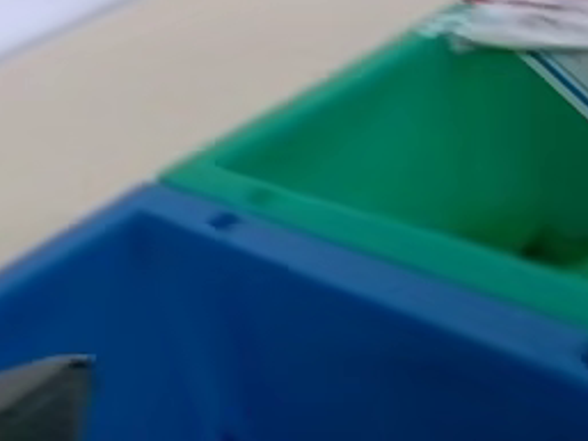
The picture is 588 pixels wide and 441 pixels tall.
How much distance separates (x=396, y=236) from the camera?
19.0 cm

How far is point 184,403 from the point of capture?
0.23 meters

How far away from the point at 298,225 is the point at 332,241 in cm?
1.1

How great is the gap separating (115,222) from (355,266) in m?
0.06

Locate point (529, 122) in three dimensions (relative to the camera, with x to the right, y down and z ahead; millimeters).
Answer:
(73, -30, 286)

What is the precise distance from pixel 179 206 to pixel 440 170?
0.351 feet

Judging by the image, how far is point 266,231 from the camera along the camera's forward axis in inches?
7.84

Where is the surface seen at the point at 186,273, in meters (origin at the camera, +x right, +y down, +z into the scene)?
(-0.025, 0.013, 0.212)

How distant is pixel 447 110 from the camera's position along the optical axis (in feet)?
0.94

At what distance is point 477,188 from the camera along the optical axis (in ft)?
0.98

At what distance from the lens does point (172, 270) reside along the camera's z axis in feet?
0.70

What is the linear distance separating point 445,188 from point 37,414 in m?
0.23

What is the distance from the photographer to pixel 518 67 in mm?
280

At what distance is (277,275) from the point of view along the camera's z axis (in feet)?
0.62

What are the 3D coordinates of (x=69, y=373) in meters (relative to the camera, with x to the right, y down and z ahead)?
(-0.024, 0.016, 0.094)

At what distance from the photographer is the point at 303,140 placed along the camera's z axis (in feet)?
0.82
